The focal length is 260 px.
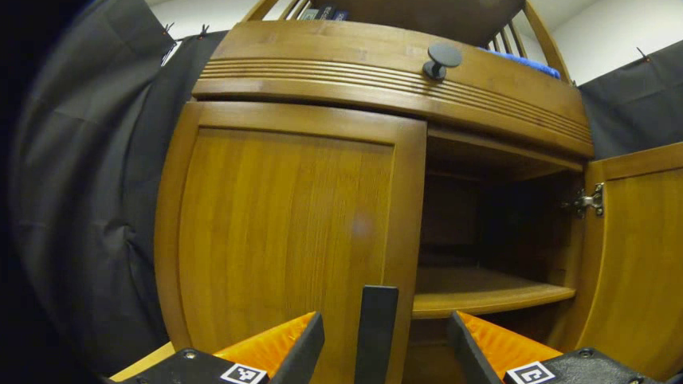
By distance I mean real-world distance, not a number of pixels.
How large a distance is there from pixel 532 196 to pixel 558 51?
0.340 m

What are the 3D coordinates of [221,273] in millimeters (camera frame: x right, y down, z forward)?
(-121, 89, 222)

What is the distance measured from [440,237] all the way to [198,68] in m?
1.139

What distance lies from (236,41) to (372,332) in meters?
0.409

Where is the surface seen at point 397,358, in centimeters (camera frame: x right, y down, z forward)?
(4.8, 19.7, 20.8)

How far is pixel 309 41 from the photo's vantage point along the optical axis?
26.1cm

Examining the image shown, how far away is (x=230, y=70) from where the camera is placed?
251 mm

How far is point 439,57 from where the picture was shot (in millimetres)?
217

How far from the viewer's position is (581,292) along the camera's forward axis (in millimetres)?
206

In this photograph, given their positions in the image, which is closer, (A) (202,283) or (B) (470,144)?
(A) (202,283)

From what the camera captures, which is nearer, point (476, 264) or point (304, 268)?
point (304, 268)

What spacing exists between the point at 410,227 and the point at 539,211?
297mm

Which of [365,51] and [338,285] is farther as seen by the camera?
[365,51]

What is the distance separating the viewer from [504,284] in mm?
318

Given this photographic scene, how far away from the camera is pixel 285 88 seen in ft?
0.803

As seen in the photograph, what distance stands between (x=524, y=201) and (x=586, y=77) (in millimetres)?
966

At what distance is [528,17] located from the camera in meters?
0.351

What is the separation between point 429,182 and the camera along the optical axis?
56.3 cm

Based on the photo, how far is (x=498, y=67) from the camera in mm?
255

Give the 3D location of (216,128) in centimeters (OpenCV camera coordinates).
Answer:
(-13.3, -7.2, 23.7)

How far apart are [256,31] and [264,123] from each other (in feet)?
0.585
